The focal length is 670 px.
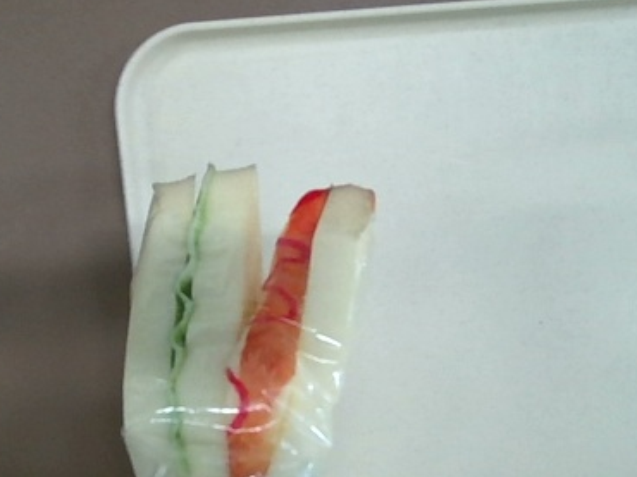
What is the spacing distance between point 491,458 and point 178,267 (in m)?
0.217

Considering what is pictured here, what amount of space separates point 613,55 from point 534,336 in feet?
0.405

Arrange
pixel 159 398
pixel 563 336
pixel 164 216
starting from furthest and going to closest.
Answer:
pixel 563 336 → pixel 164 216 → pixel 159 398

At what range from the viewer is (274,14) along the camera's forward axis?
0.922 feet

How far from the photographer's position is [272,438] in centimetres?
12.0

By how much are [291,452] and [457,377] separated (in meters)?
0.191

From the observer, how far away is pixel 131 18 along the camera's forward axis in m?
0.278

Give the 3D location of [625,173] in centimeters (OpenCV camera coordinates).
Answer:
(13.2, -2.8, 29.5)

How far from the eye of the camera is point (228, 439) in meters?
0.120

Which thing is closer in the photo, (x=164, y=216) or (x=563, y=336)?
(x=164, y=216)

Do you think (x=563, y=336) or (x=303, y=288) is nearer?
(x=303, y=288)

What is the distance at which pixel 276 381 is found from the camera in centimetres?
12.4

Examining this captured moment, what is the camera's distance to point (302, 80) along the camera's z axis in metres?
0.282

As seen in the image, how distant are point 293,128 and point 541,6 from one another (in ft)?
0.369

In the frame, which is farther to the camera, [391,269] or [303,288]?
[391,269]

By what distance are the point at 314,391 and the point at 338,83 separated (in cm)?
18.3

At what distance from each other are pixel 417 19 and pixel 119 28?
4.86 inches

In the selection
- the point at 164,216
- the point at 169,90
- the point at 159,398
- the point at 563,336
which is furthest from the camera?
the point at 563,336

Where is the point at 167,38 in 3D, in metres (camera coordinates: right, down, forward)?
(-0.061, -0.080, 0.269)

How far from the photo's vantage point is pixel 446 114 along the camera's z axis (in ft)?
0.943

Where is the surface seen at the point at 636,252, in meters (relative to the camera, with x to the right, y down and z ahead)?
(0.138, 0.006, 0.298)

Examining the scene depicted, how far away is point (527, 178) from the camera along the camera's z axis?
292 millimetres

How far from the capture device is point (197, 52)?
278 millimetres
